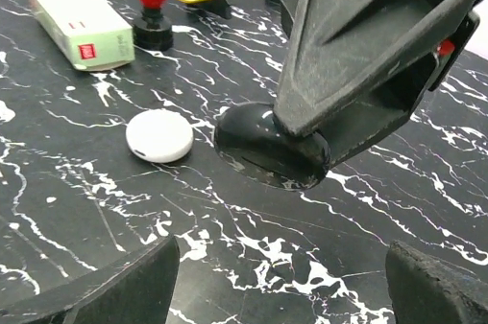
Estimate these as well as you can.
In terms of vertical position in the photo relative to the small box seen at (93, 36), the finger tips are further down.
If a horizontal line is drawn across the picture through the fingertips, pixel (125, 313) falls below it.
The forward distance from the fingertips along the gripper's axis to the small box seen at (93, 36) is 9.1 inches.
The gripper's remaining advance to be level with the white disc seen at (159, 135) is 5.6 inches.
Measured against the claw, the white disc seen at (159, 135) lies left.
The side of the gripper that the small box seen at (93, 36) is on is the left.
